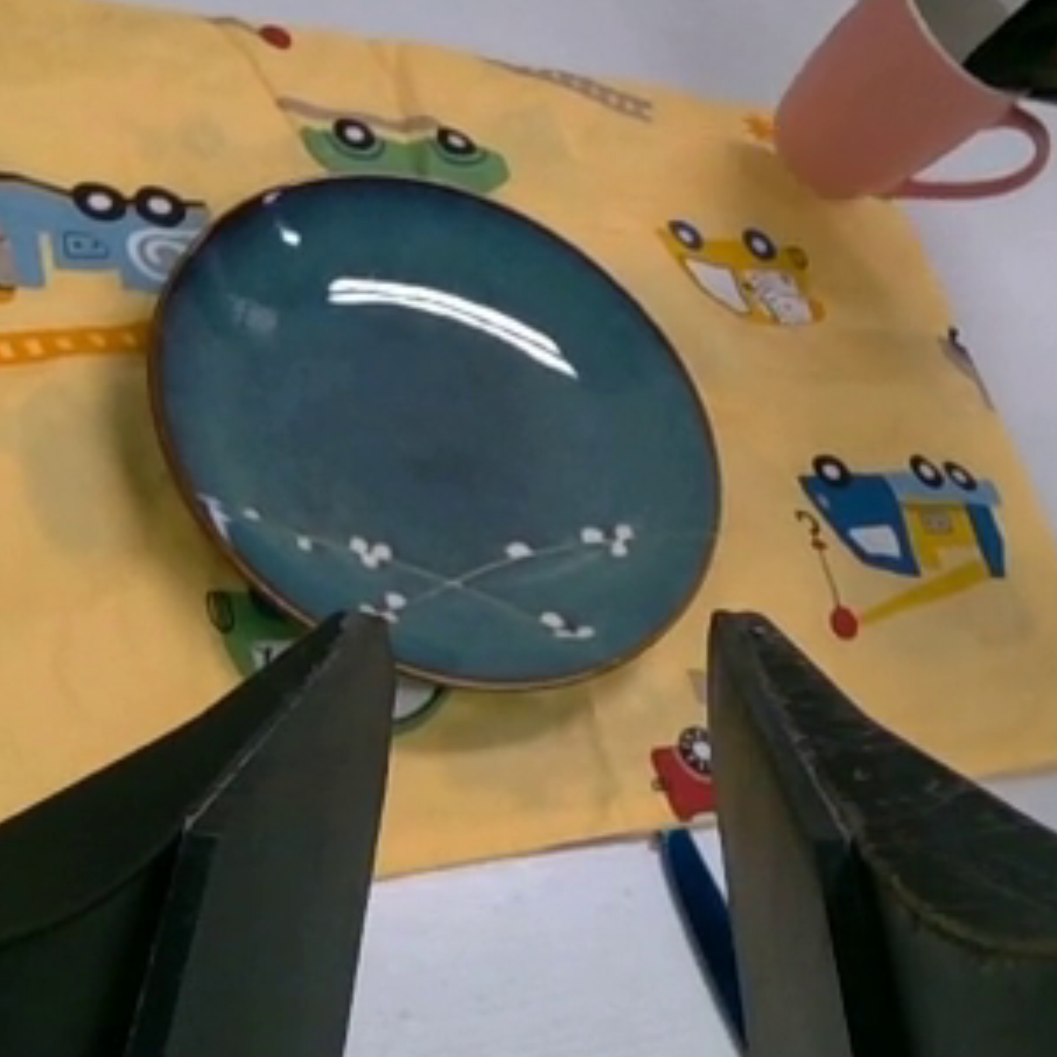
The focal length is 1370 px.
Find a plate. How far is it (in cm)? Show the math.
Location: (432, 428)
Edge pixels: (167, 298), (708, 561)
Apparent span = √((708 - 167)² + (561 - 298)²) = 602 px
Real span ≈ 21.1 cm
Depth = focal length · real span / apparent span = 1370 · 21.1 / 602 = 48.0 cm
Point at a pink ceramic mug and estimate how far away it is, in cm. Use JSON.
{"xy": [883, 99], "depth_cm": 61.3}
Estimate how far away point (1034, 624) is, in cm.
60.6
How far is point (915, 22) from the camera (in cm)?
59.1
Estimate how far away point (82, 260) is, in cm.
47.3
